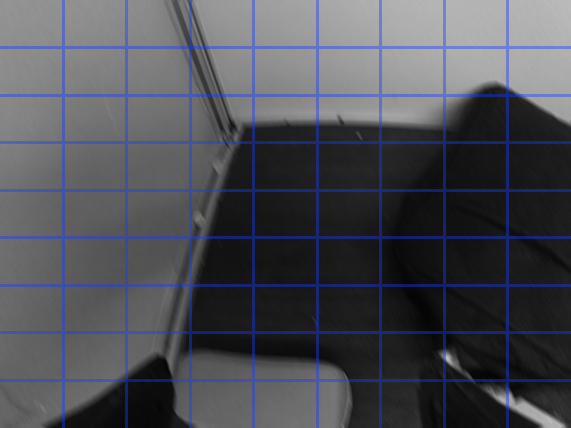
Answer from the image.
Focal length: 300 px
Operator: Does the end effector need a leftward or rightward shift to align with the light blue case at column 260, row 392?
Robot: Left for the light blue case at column 260, row 392.
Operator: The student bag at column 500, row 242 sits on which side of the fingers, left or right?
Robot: I'm going with right.
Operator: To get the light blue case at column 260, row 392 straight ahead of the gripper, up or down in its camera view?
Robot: Should be down.
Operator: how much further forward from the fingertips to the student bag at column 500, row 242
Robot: Something like 17.4 cm.
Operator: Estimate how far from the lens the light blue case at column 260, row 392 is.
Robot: Maybe 24.6 cm.
